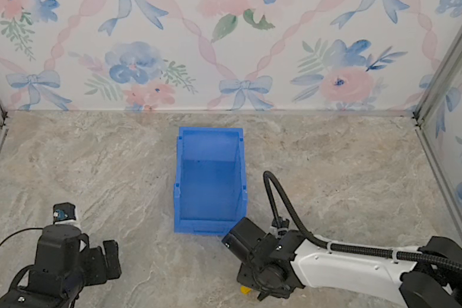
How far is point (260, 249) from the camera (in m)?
0.726
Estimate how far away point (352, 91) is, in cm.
120.4
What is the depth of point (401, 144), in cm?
115.6
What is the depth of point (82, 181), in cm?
108.7
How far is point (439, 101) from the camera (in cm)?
118.3
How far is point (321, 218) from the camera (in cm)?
102.2
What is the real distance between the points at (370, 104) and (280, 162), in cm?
34.6
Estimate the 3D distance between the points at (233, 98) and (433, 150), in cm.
56.1
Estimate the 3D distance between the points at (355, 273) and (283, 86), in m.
0.731
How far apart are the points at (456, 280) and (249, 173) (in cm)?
60.9
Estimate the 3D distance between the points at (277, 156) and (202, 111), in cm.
25.8
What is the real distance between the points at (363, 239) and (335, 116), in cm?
38.1
